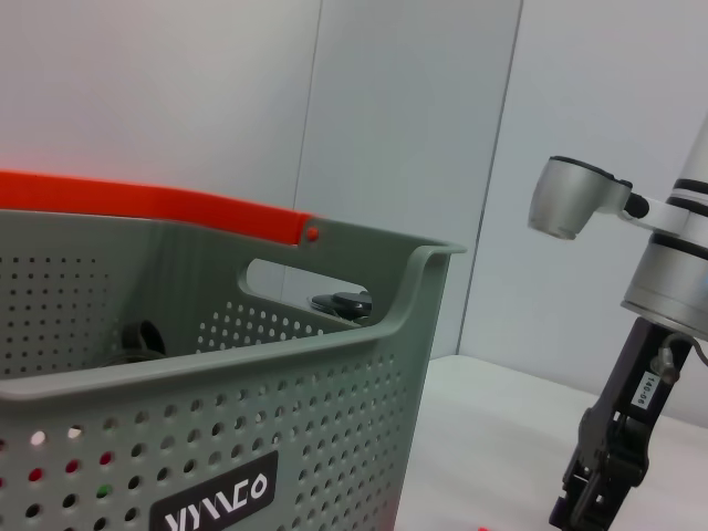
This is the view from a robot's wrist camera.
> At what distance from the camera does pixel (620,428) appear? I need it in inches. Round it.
16 in
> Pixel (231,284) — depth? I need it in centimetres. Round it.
48 cm
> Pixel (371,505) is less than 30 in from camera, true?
Yes
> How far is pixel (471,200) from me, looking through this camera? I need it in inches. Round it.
35 in
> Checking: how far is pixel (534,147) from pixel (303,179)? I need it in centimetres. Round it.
40 cm
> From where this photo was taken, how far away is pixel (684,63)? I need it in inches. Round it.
31 in
